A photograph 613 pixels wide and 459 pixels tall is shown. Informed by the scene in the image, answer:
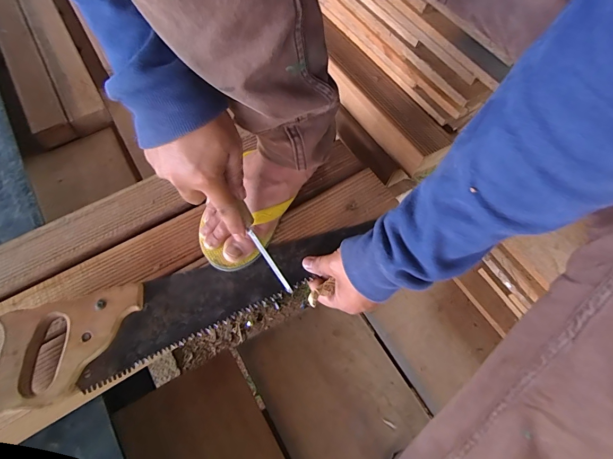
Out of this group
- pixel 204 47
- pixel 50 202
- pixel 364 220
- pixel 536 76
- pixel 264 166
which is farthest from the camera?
pixel 50 202

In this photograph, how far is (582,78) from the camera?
194 millimetres

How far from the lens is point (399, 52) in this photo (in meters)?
0.519

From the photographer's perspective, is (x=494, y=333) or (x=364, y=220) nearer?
(x=364, y=220)

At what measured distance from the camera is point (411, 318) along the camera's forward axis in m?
0.557

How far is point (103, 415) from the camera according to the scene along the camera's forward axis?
0.397m

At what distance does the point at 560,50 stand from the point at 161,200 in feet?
1.419

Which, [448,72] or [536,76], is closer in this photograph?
[536,76]

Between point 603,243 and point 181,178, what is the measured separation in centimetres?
34.6

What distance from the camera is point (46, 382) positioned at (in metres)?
0.369

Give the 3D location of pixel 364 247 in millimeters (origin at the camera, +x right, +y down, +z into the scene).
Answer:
(58, 18, 353)

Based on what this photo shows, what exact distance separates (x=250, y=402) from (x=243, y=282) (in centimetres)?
20.2

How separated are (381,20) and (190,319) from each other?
496 mm

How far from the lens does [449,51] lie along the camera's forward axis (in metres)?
0.454

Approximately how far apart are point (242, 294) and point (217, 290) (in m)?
0.031

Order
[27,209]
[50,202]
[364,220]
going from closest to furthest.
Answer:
[364,220]
[27,209]
[50,202]

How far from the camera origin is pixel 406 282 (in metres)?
0.326

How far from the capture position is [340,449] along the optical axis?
479mm

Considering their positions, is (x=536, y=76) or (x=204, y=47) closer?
(x=536, y=76)

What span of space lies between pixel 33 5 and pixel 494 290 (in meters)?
1.188

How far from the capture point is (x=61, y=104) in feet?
2.210

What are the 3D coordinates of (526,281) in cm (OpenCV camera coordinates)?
(30.0, 7.2, 49.4)

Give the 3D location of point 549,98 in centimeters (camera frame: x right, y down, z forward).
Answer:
(14.1, -7.6, 21.1)
